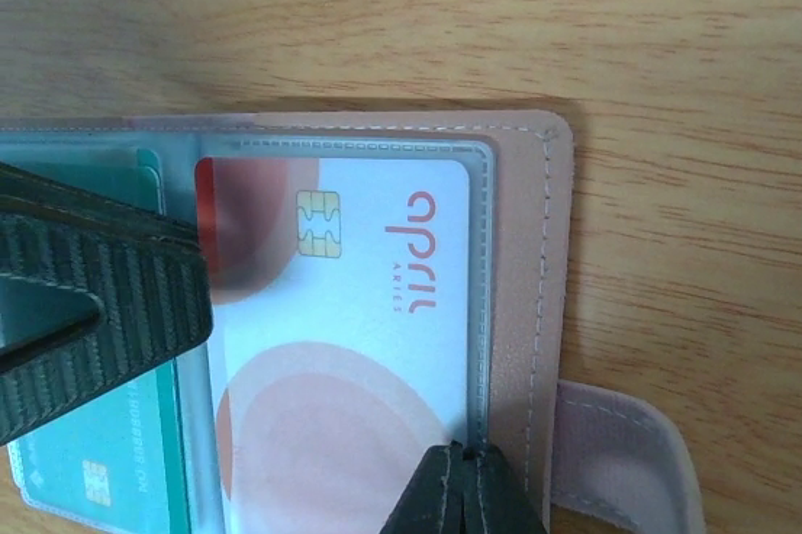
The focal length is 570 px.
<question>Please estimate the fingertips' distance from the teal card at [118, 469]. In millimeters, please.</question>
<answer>81 millimeters away.</answer>
